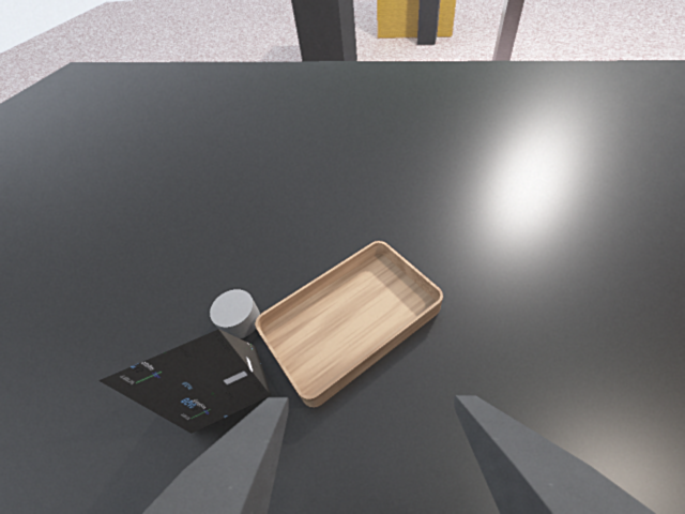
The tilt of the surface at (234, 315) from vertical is 90 deg.
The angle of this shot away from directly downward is 40 deg.
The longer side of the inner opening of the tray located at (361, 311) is 0.14 m.
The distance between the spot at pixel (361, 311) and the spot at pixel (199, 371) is 0.14 m.
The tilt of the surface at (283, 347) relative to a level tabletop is 0 deg.
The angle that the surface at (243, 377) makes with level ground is 90 deg.
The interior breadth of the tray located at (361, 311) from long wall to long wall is 0.08 m.
